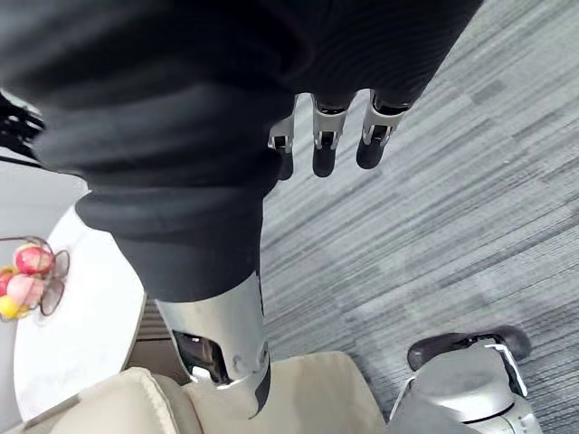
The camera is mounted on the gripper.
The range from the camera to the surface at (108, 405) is 0.264 metres.
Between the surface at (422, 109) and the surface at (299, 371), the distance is 0.660 metres.
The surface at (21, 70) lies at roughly 0.038 metres from the camera.
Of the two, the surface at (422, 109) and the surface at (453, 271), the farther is the surface at (422, 109).
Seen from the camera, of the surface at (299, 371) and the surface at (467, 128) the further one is the surface at (467, 128).
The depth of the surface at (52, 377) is 0.611 metres.
